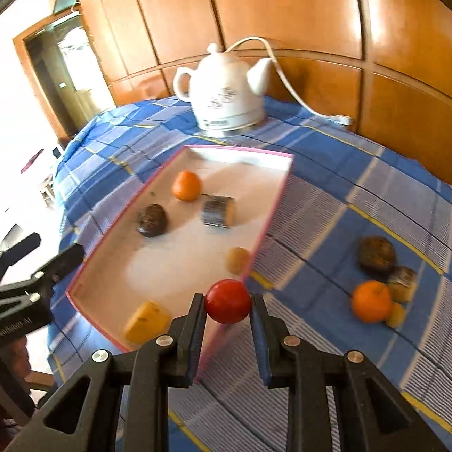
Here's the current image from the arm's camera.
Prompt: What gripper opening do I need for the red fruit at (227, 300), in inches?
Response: 1.0 in

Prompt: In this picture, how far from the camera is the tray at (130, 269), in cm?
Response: 24.1 cm

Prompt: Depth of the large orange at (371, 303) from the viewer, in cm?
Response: 14.8 cm

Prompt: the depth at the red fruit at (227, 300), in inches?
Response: 4.4 in

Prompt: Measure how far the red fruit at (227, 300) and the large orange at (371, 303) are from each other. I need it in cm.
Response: 13.1 cm

